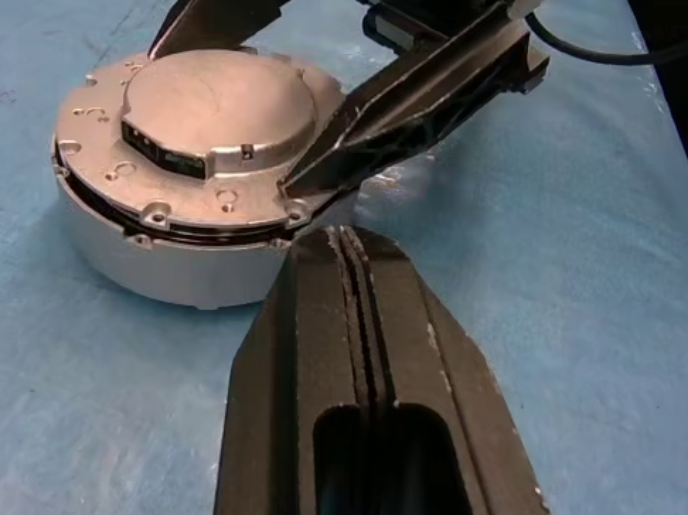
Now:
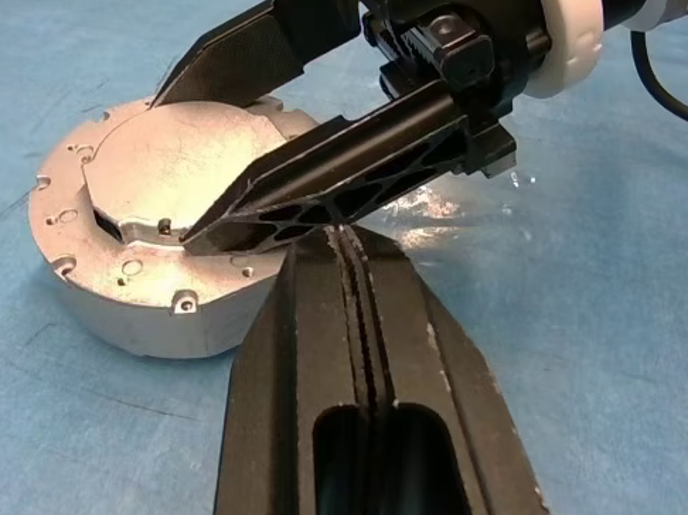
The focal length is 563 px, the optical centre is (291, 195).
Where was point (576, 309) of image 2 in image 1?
[480, 233]
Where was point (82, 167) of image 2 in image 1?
moved
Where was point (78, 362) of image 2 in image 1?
[24, 240]
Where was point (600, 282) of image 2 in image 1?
[504, 215]
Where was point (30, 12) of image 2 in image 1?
out of view
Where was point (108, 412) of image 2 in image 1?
[49, 280]
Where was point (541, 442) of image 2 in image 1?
hidden
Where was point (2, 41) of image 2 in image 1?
out of view
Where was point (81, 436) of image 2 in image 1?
[22, 297]
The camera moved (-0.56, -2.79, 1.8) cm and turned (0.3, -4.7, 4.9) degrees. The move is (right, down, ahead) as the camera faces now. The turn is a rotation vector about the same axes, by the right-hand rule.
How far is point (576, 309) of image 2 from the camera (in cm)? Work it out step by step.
Match in image 1: (480, 233)
Lens distortion: small
Without the rotation = (480, 233) rotated by (-0.3, 4.7, -4.9) degrees = (536, 218)
Disparity in y = 218 - 309 = -91 px
Pixels from centre = 218 - 195 = 23 px
Depth = (focal length × move down - pixels from centre × move ahead) / disparity = (563 × (-2.79) - 23 × 1.8) / (-91) = (-1570.77 - 41.4) / (-91) = -1612.17 / (-91) = 17.7 cm
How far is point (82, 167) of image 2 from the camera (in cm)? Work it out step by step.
Match in image 1: it moved, so can't triangulate
Estimated depth ≈ 17.3 cm
